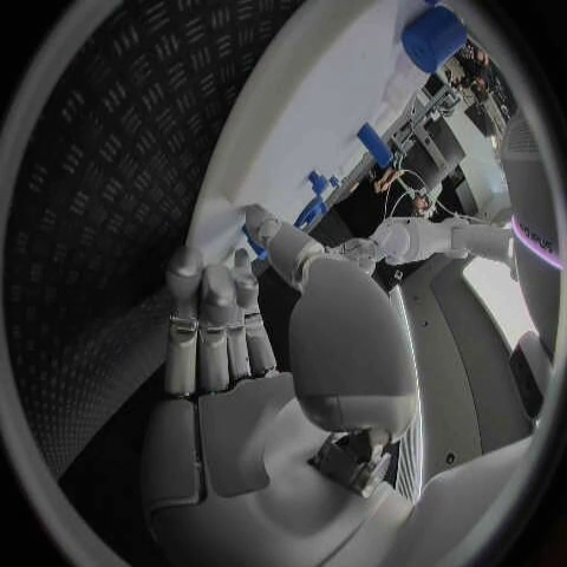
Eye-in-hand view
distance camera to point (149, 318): 10.4 cm.
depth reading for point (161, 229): 6.5 cm.
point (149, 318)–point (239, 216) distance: 10.0 cm.
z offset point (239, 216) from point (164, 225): 4.2 cm.
